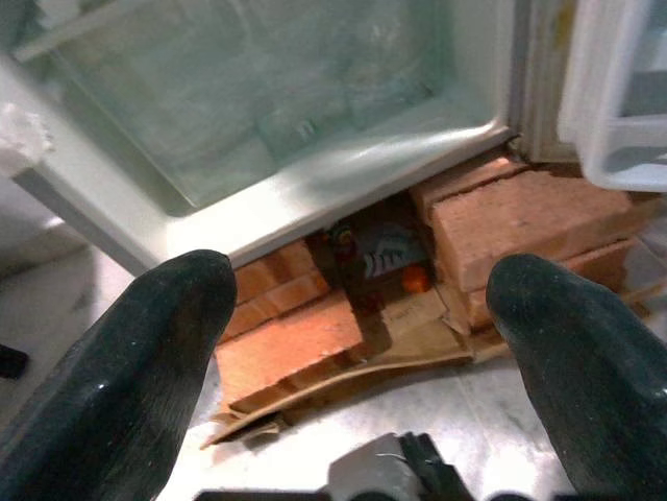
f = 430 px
[request] Say the depth of point [422, 120]. A rough figure will do.
[reply] Judging by eye, point [422, 120] is 20 inches from the camera.
[request] Looking at this photo, is point [90, 77] farther from the camera than point [136, 180]? Yes or no?
[reply] No
[request] Estimate the camera's range to point [476, 408]. A rough figure will do.
[reply] The photo places point [476, 408] at a depth of 21 inches.
[request] Looking at this photo, would you say point [309, 17] is nearer to the camera than point [469, 136]? Yes or no?
[reply] Yes
[request] What's the length of the vector from point [90, 77] to point [422, 120]? A rough figure will do.
[reply] A straight line from point [90, 77] to point [422, 120] would be 14 inches long.
[request] Using depth, how far is point [469, 136] from point [476, 408]? A rough figure will do.
[reply] The distance separating point [469, 136] and point [476, 408] is roughly 13 inches.
[request] Would you say point [608, 198] sits under 22 inches away from the camera? Yes or no?
[reply] Yes
